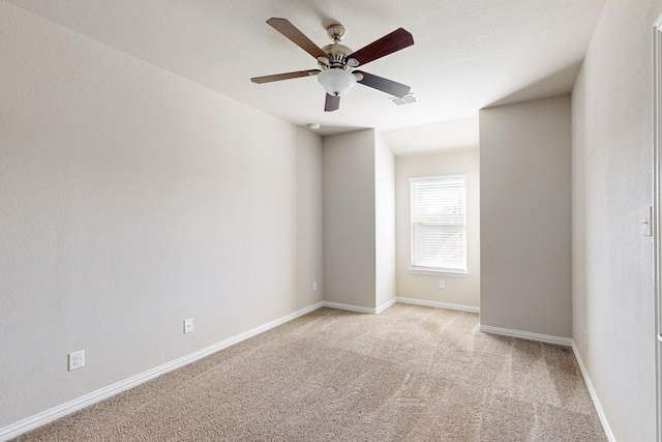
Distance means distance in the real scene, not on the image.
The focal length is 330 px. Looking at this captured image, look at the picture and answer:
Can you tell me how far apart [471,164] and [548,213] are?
1.54 meters

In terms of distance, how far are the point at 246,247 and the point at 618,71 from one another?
339 centimetres

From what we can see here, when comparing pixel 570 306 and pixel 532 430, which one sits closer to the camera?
pixel 532 430

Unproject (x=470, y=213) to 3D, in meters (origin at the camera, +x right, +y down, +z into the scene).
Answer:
(2.03, -0.11, 4.86)

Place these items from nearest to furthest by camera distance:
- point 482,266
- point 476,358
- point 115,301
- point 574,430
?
1. point 574,430
2. point 115,301
3. point 476,358
4. point 482,266

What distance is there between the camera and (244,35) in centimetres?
236

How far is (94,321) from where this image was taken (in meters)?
2.44

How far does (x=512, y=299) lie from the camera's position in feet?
12.2

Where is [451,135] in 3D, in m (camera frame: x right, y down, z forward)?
(1.66, -1.19, 4.60)

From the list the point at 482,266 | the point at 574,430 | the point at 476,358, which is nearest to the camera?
the point at 574,430

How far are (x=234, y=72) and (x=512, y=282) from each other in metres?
3.58

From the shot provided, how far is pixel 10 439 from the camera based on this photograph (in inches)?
79.1

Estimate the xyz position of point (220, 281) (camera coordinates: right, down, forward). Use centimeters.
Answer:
(-114, 62, 346)

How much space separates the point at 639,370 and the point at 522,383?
4.29 feet

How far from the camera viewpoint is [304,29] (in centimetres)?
229

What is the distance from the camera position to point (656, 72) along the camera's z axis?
131 cm

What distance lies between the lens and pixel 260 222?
13.1 feet

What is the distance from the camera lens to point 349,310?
15.9 feet

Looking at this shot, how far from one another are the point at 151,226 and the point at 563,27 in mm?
3432

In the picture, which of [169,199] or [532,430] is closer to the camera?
[532,430]

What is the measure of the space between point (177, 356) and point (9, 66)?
246 cm

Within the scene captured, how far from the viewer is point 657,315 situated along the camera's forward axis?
4.34 ft

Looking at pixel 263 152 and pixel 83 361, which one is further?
pixel 263 152
